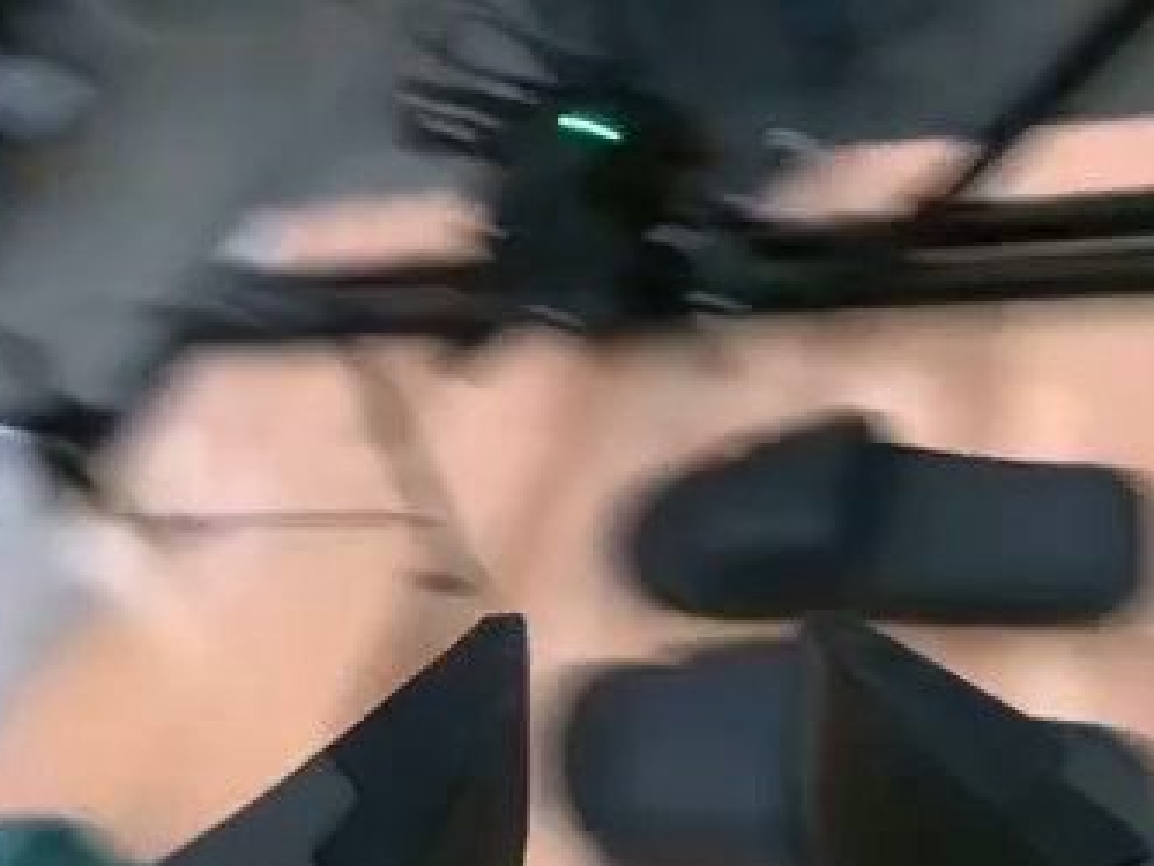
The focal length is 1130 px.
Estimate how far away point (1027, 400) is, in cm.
57.1
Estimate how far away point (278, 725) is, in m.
0.496
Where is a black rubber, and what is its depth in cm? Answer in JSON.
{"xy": [829, 521], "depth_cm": 46.6}
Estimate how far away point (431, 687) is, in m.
0.086
